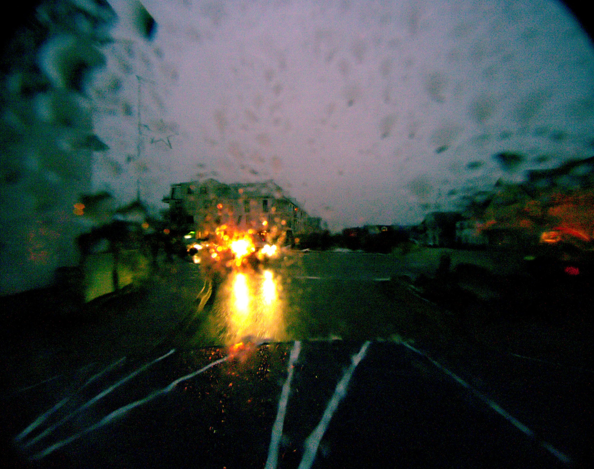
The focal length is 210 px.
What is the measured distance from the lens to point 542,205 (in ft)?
90.4

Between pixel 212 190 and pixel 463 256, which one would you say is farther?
pixel 212 190

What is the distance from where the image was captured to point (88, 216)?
18.8 feet

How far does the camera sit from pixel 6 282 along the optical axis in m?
4.16

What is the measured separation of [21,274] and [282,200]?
130ft

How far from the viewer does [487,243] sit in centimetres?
3825

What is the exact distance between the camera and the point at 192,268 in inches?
372

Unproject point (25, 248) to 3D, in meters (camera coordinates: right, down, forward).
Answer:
(-5.83, 0.26, 4.46)

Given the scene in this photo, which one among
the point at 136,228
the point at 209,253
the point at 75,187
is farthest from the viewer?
the point at 209,253

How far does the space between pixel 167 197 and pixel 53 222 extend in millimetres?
48448

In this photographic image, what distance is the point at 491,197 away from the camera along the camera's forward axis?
1440 inches

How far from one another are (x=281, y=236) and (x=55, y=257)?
125 ft

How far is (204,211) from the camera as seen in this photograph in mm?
43961

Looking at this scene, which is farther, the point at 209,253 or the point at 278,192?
the point at 278,192

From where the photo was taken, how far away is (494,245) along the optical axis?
119 feet

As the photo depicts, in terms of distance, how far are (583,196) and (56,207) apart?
41.1 m

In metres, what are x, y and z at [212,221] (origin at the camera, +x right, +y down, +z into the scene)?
(-17.96, -3.14, 43.81)

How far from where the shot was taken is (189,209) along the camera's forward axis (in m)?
44.6

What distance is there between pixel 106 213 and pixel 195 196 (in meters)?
39.2

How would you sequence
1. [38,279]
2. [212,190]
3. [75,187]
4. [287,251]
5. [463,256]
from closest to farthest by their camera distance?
[38,279], [75,187], [463,256], [287,251], [212,190]

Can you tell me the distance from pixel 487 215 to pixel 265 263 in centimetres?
4581

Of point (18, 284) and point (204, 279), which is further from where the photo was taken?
point (204, 279)

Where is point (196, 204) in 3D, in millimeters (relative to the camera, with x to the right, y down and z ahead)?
(-21678, -6806, 44321)
